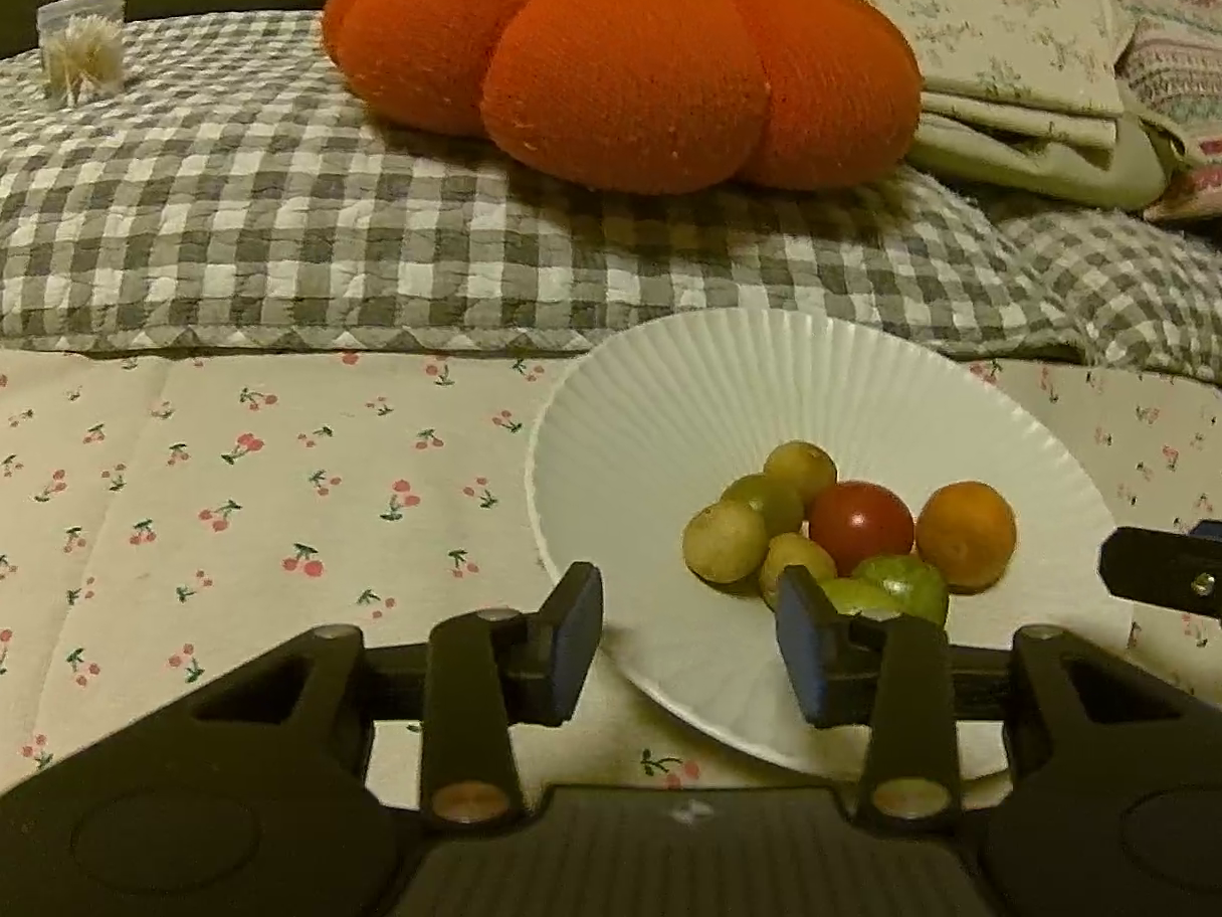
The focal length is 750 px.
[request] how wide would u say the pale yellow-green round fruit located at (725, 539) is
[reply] 1.1 in
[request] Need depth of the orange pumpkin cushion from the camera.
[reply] 11.6 in
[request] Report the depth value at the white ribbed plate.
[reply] 11.1 in
